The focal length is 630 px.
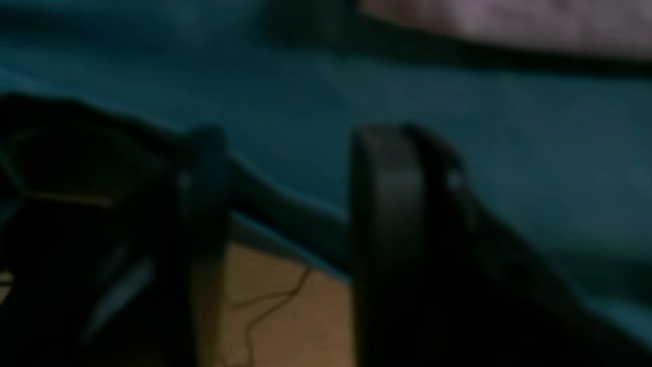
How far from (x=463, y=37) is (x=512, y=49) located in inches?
0.55

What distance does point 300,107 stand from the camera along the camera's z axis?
0.185 meters

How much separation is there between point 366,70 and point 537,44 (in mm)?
47

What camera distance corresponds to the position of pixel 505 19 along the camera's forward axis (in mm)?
180

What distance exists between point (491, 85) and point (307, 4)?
2.30 inches

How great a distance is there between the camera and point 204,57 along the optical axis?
7.54 inches

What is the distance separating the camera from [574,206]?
6.77 inches

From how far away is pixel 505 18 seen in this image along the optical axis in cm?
18.0

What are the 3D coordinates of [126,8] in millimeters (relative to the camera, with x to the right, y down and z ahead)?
(-62, -54, 198)

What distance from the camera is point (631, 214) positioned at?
17.0cm

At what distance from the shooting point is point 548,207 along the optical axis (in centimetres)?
17.2

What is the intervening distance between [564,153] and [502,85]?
25 mm

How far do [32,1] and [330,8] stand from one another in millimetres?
95

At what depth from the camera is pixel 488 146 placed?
0.580ft

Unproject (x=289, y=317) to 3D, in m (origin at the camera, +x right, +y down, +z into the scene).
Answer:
(-0.051, 0.186, 0.867)

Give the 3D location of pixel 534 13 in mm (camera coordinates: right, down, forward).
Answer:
(57, -47, 179)

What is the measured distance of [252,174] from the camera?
0.570 ft
